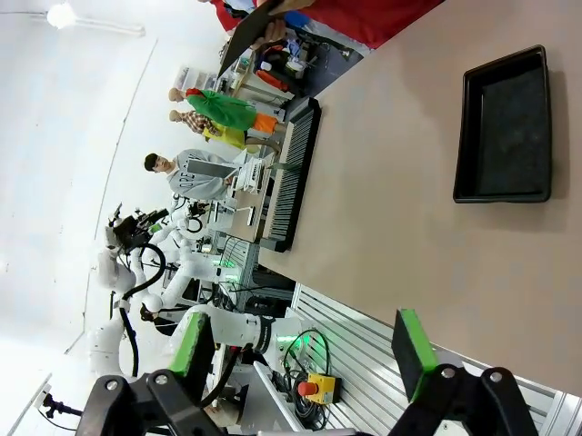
Find the real distance, not the image one, between the PCB at (290, 167) and pixel (86, 139). Answer in centimeters.
489
In the actual world, the tray at (504, 127) is how far from pixel (338, 239) in centimeters?
43
Is the camera closer to the PCB at (290, 167) than to pixel (338, 239)? (yes/no)
No.
